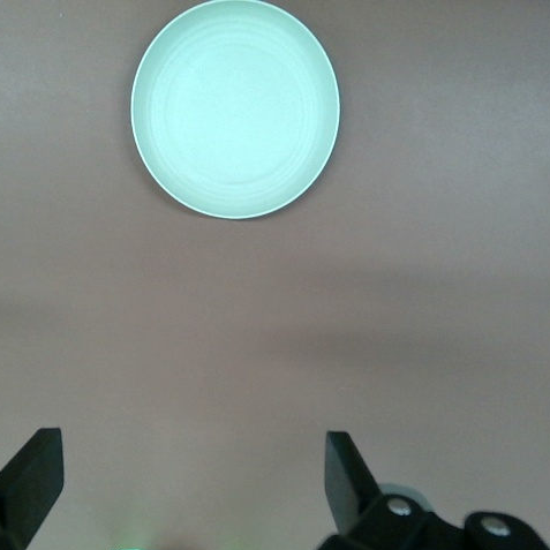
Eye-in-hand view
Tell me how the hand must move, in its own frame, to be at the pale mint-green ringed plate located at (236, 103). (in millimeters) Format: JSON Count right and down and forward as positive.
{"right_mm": 24, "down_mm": -214, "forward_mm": 356}
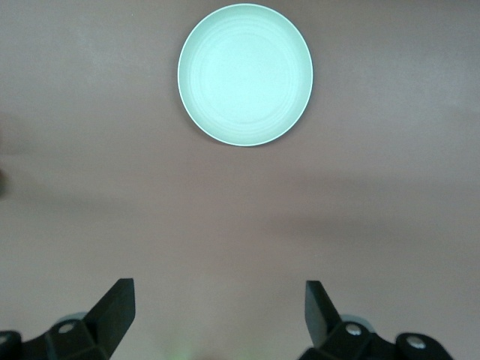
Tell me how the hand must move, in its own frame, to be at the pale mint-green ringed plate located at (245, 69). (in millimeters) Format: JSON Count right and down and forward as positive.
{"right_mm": 20, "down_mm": -211, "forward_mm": 357}
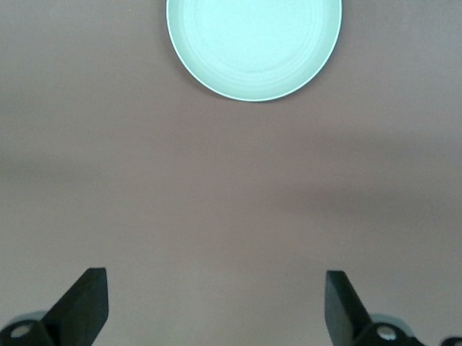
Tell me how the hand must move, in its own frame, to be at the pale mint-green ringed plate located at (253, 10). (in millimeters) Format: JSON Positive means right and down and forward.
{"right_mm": 27, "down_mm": -197, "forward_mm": 351}
